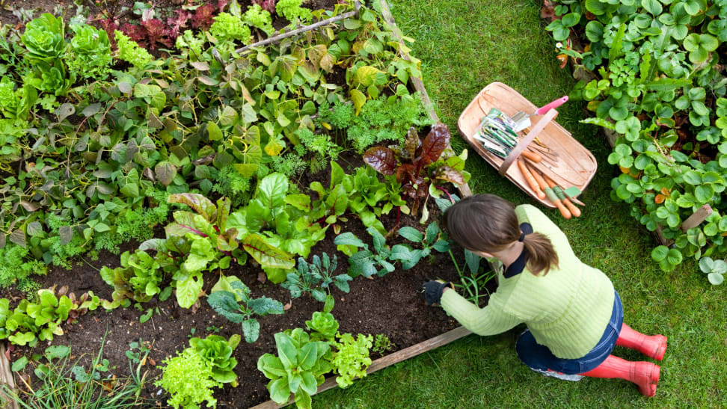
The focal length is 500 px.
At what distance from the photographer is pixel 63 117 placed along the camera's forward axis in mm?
2814

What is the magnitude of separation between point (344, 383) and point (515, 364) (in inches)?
45.2

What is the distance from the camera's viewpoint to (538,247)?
2.24 metres

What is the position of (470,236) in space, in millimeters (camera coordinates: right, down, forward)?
(464, 139, 2158)

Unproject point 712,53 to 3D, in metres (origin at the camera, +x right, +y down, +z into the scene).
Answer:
(2.35, -1.02, 3.36)

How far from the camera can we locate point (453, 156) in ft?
9.59

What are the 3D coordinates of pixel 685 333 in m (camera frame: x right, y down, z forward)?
(2.11, 0.84, 3.27)

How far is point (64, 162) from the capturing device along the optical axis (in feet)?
9.38

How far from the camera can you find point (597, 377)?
3.12 metres

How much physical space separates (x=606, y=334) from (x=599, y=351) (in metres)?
0.10

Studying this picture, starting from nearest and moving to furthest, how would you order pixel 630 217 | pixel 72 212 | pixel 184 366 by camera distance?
pixel 184 366
pixel 72 212
pixel 630 217

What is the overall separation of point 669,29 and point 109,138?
11.6 feet

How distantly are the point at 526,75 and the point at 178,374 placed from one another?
3.02 metres

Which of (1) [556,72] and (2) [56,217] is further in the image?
(1) [556,72]

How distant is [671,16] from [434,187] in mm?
1977

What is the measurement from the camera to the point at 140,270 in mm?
2736

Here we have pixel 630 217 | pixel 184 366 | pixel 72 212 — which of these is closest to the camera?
pixel 184 366

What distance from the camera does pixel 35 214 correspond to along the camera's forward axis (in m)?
2.80

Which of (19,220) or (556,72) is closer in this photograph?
(19,220)

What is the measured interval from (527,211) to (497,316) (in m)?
0.58

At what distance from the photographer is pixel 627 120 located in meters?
3.18

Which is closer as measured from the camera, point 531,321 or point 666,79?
point 531,321

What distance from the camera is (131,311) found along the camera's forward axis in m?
2.87
